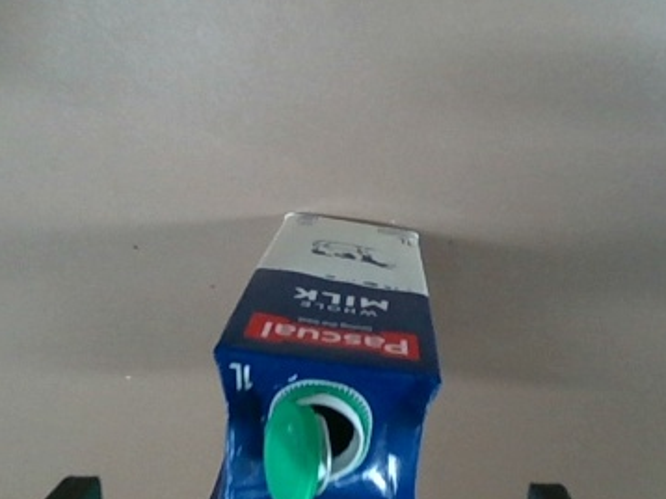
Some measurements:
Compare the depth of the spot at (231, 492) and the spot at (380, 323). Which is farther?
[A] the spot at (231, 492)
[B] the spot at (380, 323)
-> B
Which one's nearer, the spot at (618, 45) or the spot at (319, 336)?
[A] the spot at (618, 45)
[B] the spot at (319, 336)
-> B
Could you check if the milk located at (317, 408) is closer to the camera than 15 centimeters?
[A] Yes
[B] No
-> B
